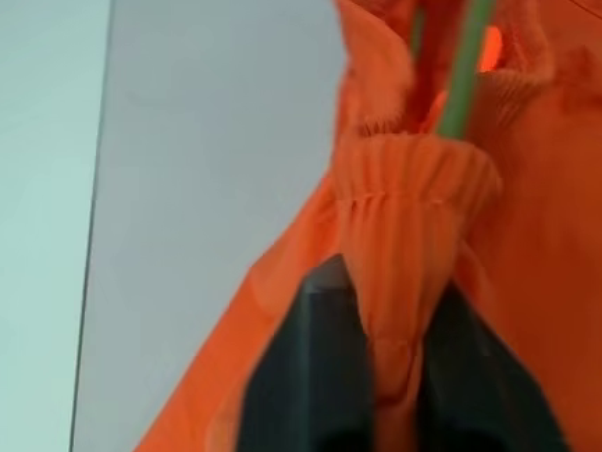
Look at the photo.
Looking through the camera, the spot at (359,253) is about 71 millimetres away.
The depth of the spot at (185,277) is 290 millimetres.
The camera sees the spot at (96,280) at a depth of 316 millimetres.
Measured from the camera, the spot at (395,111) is 89 millimetres away.
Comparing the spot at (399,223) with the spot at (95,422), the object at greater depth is the spot at (95,422).
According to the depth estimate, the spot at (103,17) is 457 millimetres from the camera.
